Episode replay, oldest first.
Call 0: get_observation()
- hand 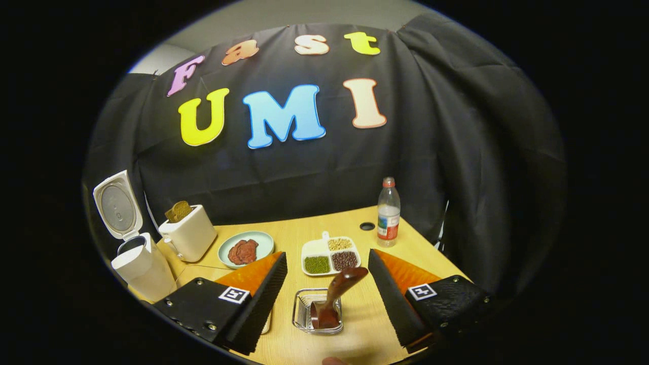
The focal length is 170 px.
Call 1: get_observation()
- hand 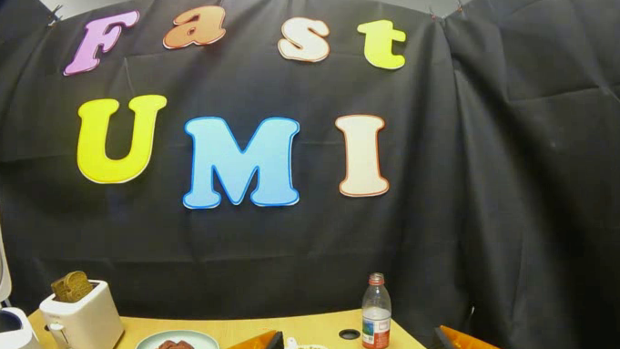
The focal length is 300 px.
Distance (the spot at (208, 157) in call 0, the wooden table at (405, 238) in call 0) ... 91.0 cm
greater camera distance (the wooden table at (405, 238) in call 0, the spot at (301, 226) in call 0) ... the spot at (301, 226) in call 0
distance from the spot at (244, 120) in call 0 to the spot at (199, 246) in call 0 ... 62.6 cm
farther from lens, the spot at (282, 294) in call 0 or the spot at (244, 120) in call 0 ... the spot at (244, 120) in call 0
